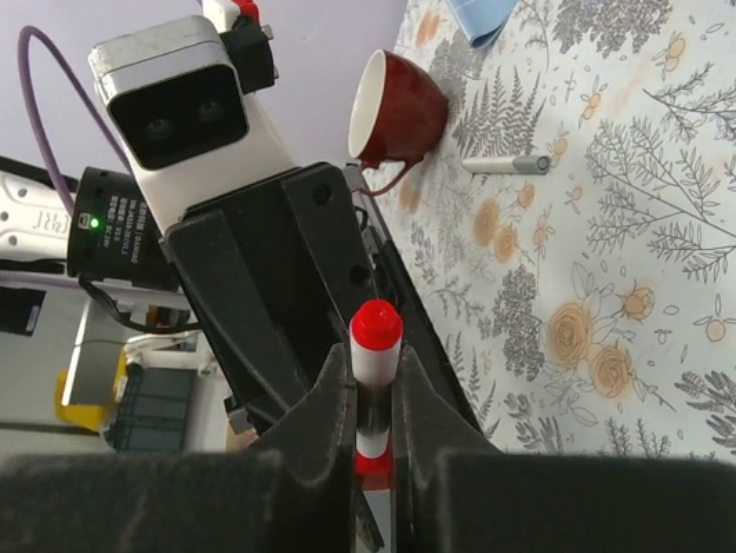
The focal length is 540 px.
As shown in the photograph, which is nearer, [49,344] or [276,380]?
[276,380]

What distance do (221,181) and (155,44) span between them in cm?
4.8

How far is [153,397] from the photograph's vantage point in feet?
9.140

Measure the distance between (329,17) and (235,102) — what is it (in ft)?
2.304

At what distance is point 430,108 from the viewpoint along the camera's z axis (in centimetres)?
53.2

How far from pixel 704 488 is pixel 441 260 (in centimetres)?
47.8

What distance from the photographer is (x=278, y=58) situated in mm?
824

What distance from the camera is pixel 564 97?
1.186 ft

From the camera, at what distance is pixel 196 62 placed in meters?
0.164

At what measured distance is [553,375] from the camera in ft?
1.060

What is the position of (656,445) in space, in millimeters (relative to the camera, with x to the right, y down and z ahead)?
(133, 78, 243)

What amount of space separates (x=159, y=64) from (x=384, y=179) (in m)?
0.574

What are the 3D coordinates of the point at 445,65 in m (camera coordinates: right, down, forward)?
(0.084, -0.227, 0.585)

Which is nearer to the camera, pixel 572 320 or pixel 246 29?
pixel 246 29

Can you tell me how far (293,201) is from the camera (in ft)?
0.613

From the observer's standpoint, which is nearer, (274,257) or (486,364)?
(274,257)

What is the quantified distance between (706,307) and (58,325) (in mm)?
3433

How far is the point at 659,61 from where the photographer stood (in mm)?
284

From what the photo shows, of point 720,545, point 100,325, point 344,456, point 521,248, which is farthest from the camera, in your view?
point 100,325

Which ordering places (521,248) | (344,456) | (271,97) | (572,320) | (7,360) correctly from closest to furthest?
(344,456)
(572,320)
(521,248)
(271,97)
(7,360)

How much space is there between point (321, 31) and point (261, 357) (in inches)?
29.41

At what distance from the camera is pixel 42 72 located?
0.781 meters

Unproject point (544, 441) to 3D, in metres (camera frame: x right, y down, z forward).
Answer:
(0.106, 0.099, 0.320)
